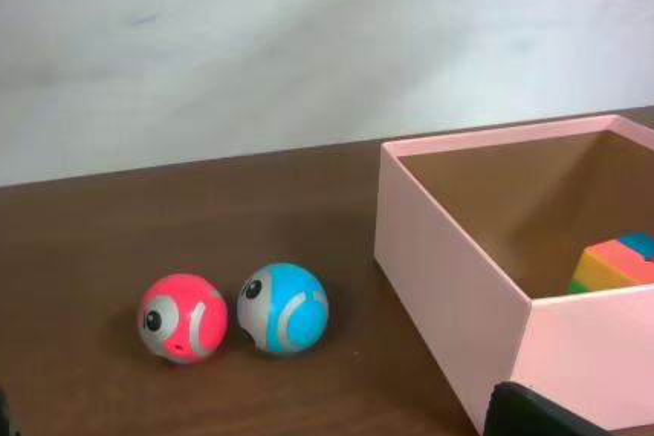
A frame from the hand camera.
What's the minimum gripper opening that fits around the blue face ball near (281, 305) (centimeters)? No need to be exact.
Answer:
6 cm.
